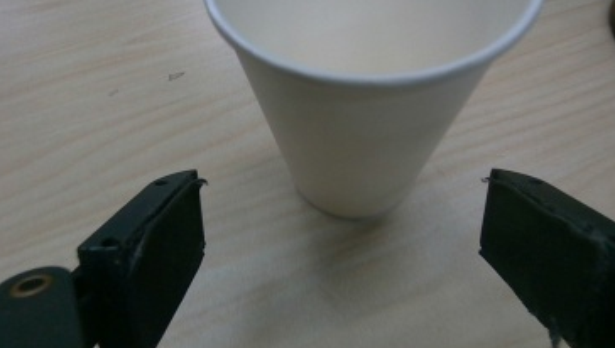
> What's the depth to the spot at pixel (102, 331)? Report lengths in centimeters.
6.6 centimeters, roughly.
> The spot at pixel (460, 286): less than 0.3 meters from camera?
Yes
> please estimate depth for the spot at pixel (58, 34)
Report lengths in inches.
Somewhere near 8.5 inches.
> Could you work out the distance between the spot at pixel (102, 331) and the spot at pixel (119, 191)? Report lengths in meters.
About 0.109 meters, straight-line.
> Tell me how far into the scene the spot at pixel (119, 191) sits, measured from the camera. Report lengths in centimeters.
It's about 16.2 centimeters away.
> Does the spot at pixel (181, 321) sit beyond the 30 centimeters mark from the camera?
No
